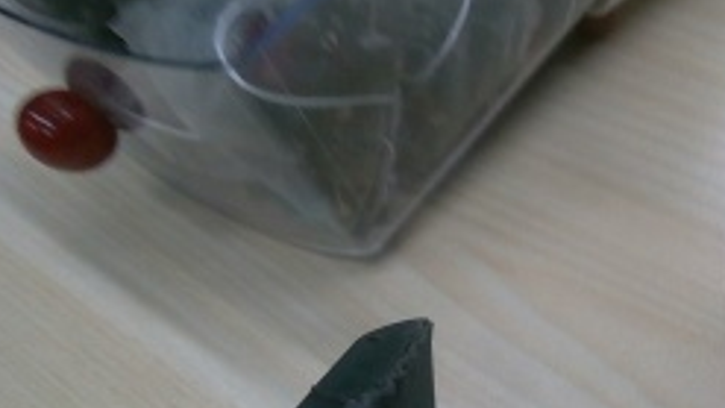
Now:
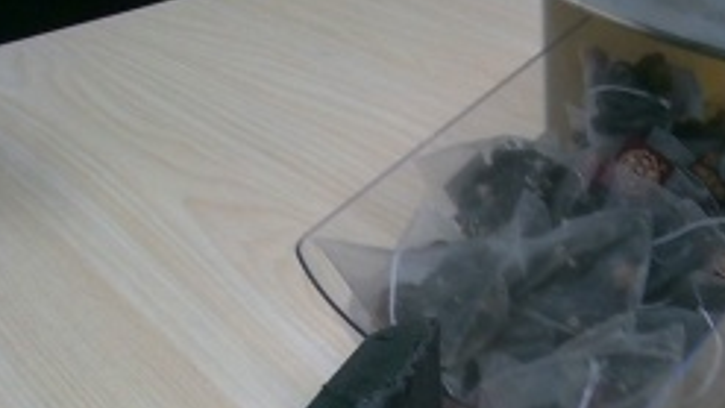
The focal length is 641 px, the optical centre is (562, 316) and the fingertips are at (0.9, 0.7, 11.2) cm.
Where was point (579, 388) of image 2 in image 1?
[231, 7]
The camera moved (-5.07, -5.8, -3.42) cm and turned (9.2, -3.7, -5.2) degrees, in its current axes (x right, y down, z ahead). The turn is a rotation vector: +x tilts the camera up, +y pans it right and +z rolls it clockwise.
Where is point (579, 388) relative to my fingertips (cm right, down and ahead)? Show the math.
In image 1: (231, 7)
Lens distortion: small
Corrected for the turn = (231, 7) rotated by (-9.2, 3.7, 5.2) degrees = (322, 108)
Disparity in y = 108 - 388 = -280 px
Pixels from centre = 108 - 316 = -208 px
Depth = (focal length × move down - pixels from centre × move ahead) / disparity = (641 × (-5.8) - (-208) × (-3.42)) / (-280) = (-3717.8 - 711.36) / (-280) = -4429.16 / (-280) = 15.8 cm
Right of the camera = (x - centre x) × depth / focal length = (579 - 562) × 15.8 / 641 = 0.4 cm
Down from the camera = (y - centre y) × depth / focal length = (388 - 316) × 15.8 / 641 = 1.8 cm
From the fingertips = (right, down, depth) - fingertips = (0.4, 1.8, 15.8) - (0.9, 0.7, 11.2) = (-0.5, 1.1, 4.6) cm
Between the fingers? no
